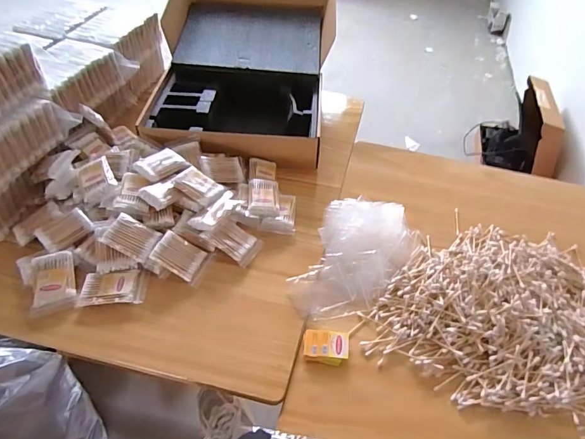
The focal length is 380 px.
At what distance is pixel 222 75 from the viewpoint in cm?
90.7

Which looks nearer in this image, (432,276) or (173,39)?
(432,276)

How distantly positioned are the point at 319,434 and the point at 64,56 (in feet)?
2.75

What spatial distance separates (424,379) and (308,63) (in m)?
0.73

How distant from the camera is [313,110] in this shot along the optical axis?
0.84 meters

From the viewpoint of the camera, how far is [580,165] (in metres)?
1.34

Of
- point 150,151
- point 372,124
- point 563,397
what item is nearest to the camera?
point 563,397

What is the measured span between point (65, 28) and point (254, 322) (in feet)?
2.61

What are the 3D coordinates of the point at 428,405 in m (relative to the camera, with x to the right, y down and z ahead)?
(0.190, 0.257, 0.513)

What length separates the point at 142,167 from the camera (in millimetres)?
694

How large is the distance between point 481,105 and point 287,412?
6.799ft

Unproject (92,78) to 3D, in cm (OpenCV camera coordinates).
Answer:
(-40.1, -28.4, 80.3)

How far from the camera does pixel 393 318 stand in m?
0.58

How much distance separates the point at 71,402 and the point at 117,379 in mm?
127

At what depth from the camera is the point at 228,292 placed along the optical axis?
616mm

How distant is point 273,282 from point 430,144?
1.45 m

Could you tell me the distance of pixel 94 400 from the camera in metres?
0.98

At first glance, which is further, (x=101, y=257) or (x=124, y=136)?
(x=124, y=136)

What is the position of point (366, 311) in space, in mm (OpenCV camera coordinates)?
(119, 146, 598)

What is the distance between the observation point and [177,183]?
683 mm

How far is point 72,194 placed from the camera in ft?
2.30

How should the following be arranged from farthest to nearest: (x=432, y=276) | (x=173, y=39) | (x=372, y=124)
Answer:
(x=372, y=124) → (x=173, y=39) → (x=432, y=276)

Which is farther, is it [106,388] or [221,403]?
[106,388]
